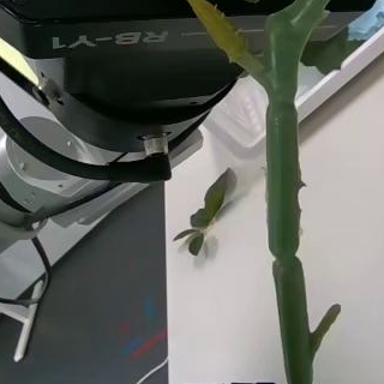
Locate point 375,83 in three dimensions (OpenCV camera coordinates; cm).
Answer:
(23.1, -13.7, 57.7)

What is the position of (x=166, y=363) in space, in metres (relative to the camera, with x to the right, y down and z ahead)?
(-0.098, 0.665, 1.886)

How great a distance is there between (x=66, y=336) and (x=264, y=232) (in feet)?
7.737

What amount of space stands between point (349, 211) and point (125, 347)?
6.128 feet

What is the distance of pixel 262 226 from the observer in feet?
1.935

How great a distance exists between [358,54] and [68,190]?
0.426 m

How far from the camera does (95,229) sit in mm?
3271

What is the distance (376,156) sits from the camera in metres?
0.505

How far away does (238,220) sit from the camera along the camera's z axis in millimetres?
636

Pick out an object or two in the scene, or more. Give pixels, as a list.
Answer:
- stem (291,259)

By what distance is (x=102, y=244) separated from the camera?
9.950ft

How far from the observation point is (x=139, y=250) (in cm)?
261.0

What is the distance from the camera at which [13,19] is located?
98mm

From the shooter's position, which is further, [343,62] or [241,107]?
[241,107]

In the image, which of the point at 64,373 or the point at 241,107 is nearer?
the point at 241,107

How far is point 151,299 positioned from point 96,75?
2.162m

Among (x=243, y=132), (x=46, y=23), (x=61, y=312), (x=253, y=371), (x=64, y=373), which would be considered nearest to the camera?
(x=46, y=23)

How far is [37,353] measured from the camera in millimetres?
2826
